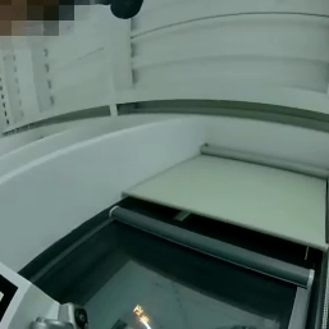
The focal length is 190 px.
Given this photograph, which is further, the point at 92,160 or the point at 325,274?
the point at 92,160

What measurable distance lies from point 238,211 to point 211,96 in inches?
34.38

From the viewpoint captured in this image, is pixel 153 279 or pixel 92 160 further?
pixel 92 160

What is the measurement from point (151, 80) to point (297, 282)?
180.5cm

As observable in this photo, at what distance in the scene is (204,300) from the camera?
1.106 ft

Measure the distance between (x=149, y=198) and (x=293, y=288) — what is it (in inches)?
21.85

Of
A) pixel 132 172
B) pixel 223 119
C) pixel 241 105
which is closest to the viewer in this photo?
pixel 132 172

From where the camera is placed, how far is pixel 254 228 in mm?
480

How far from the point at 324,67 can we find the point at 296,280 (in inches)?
47.52

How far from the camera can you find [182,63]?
152.5 centimetres

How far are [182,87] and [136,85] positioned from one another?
26.94 inches

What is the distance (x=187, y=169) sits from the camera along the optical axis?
0.950 meters

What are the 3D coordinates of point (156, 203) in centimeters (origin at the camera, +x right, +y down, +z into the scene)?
(-3.0, 13.2, 70.0)

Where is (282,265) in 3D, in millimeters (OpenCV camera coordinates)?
(263, 228, 346)

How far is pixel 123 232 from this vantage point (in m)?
0.627

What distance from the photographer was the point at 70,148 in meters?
0.665

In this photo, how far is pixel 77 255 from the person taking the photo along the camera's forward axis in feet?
1.825

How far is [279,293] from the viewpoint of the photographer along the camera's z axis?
30.3cm

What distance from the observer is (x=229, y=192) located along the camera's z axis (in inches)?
27.04

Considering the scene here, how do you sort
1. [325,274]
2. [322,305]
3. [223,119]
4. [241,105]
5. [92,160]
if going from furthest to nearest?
[241,105] → [223,119] → [92,160] → [325,274] → [322,305]

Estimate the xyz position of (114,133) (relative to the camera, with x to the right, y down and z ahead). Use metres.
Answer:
(-0.186, -0.115, 0.789)

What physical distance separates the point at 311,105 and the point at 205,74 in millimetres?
799

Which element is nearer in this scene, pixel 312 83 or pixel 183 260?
pixel 183 260
